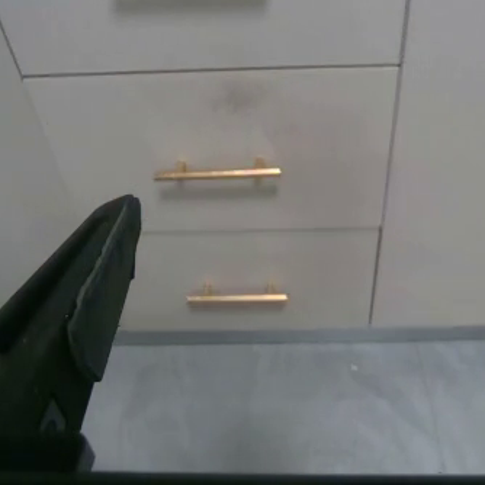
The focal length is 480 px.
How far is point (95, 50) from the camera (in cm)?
48.5
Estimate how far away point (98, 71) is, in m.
0.500
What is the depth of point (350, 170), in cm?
58.7
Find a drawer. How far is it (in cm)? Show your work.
Location: (305, 13)
Edge pixels: (0, 18), (402, 18)
Span in pixels = 402 - 0 = 402 px
Physical span ≈ 39.6 cm
Distance = focal length · physical span / span in pixels = 480 · 39.6 / 402 = 47.3 cm
